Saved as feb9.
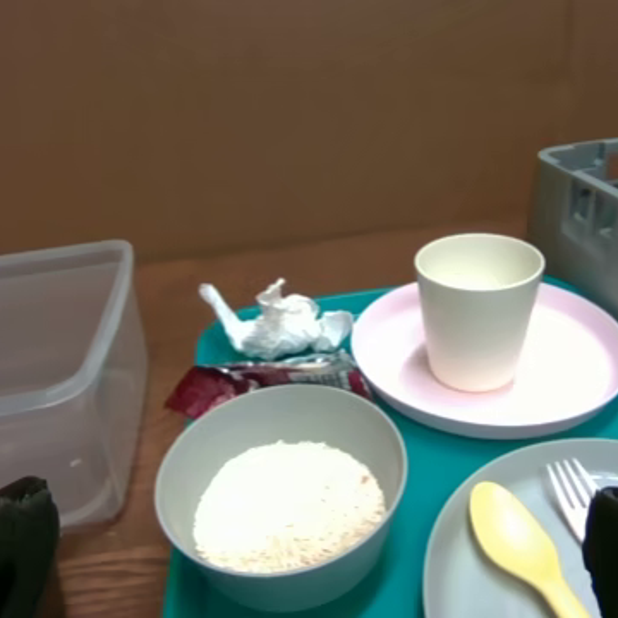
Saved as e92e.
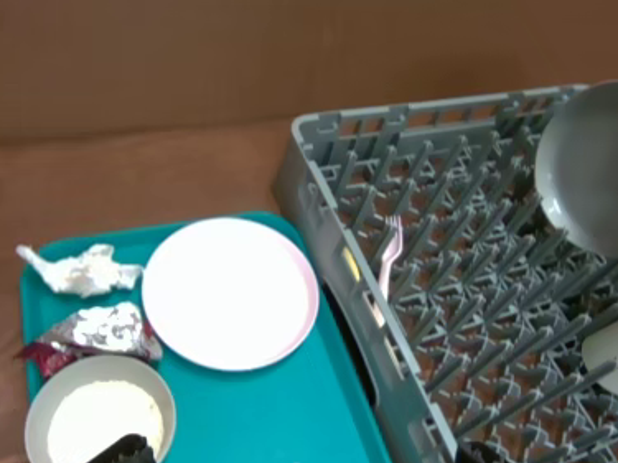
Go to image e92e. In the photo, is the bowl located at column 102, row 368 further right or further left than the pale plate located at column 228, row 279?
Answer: left
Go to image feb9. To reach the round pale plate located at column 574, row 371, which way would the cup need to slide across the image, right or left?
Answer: right
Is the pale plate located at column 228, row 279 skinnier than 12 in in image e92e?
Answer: yes
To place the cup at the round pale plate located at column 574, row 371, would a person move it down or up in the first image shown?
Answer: down
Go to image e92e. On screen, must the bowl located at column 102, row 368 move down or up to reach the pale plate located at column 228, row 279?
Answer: up
